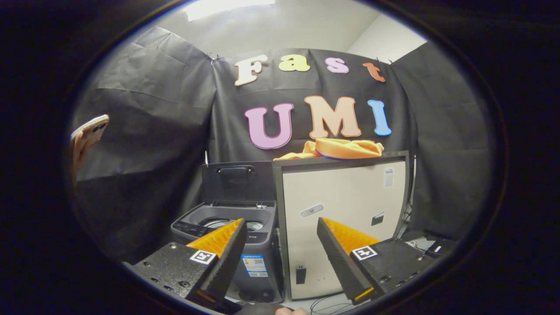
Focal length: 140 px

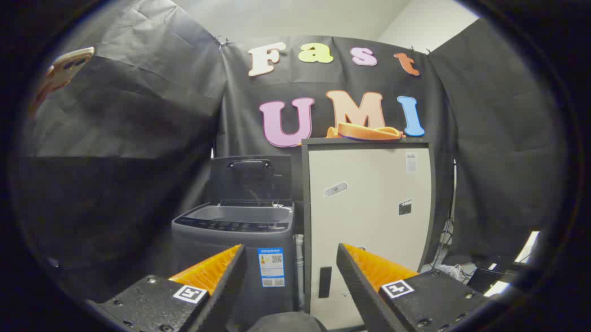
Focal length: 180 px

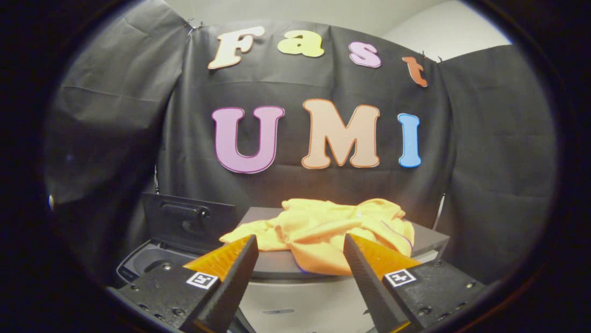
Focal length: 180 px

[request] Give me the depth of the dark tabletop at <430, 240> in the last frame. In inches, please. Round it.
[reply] It's about 8 in away.
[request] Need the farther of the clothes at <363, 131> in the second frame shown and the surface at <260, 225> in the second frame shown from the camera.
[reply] The surface at <260, 225> in the second frame shown is more distant.
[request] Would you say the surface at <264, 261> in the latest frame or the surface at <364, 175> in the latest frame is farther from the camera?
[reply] I think the surface at <364, 175> in the latest frame.
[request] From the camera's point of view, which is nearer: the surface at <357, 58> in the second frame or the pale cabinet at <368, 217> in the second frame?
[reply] Closer: the pale cabinet at <368, 217> in the second frame
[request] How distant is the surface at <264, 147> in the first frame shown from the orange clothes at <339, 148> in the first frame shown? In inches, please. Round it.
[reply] About 24 in apart.
